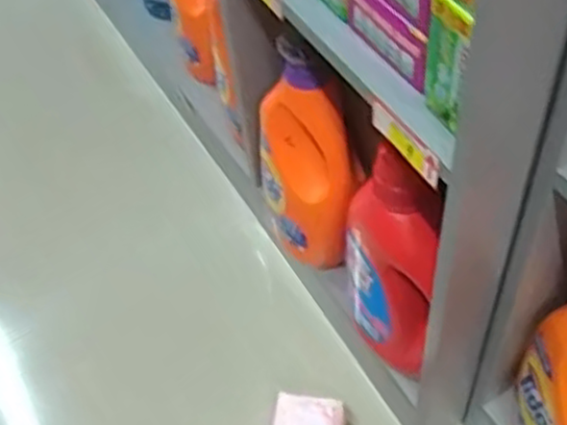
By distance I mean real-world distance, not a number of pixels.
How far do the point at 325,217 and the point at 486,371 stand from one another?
27.1 cm

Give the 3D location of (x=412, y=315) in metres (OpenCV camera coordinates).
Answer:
(0.143, 0.114, 0.811)

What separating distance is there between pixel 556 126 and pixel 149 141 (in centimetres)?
119.5

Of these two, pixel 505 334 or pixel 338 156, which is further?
pixel 338 156

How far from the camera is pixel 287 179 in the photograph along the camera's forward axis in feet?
2.961

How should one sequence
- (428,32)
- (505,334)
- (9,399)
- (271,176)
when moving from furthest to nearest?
1. (9,399)
2. (271,176)
3. (505,334)
4. (428,32)

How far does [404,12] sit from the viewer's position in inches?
22.45

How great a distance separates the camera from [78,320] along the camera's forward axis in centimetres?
125.9

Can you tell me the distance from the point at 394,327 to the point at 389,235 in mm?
134

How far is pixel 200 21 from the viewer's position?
1.128 meters

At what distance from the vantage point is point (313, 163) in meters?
0.877

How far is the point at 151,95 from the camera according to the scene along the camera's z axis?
156.7 cm

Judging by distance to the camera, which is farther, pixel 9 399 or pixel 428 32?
pixel 9 399

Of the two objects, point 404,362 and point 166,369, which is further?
point 166,369

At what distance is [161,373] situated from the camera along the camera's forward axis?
4.060 ft

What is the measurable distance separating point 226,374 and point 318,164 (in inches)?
19.65

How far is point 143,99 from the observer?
1.574 metres

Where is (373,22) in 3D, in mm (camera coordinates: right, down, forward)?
(75, -159, 614)

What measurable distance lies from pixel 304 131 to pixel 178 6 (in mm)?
448

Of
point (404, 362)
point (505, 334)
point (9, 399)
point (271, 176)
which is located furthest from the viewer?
point (9, 399)

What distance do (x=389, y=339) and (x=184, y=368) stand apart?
0.501 meters

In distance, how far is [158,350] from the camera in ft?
4.155

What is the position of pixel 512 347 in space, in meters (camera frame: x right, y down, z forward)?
(0.242, 0.143, 0.769)
